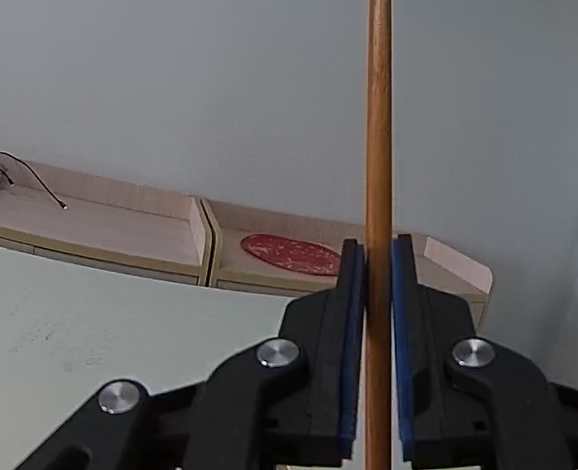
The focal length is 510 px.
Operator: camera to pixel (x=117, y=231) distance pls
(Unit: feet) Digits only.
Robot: 4.2
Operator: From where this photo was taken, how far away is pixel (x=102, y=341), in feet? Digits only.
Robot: 2.3
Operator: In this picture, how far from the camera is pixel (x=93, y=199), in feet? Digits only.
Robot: 4.8
